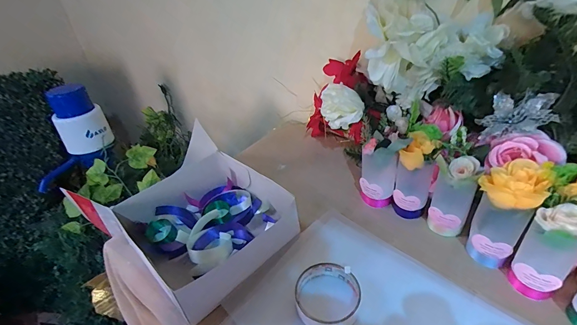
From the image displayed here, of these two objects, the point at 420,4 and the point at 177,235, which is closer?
the point at 420,4

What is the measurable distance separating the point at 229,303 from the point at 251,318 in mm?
38

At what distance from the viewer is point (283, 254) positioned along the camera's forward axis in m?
0.46

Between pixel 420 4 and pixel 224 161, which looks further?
pixel 224 161

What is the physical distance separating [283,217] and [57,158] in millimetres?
988

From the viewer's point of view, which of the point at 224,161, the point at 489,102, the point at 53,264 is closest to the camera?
the point at 489,102

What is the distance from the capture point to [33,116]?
99.1 cm

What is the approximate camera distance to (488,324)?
0.36 m

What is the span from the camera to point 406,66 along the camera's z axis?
1.585 ft

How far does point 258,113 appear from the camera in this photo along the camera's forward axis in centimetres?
93.8

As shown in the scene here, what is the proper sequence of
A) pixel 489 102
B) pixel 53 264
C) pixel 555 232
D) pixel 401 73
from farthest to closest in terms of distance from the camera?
pixel 53 264 > pixel 401 73 > pixel 489 102 > pixel 555 232

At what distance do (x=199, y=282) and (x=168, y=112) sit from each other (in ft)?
3.56

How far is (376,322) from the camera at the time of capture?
0.38 m

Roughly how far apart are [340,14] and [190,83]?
66.9 centimetres

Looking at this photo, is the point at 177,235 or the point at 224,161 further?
the point at 224,161

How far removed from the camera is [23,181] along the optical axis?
3.325 ft

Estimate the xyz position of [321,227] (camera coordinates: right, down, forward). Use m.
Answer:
(0.052, 0.102, 0.486)

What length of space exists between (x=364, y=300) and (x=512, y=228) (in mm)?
207

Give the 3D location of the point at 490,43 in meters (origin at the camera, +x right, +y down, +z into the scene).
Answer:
(0.264, -0.155, 0.404)

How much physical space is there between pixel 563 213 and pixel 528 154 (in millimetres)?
89

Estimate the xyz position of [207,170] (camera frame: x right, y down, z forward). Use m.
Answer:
(-0.149, 0.014, 0.567)

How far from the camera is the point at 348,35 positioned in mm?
597

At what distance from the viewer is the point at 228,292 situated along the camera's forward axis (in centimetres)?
40.8
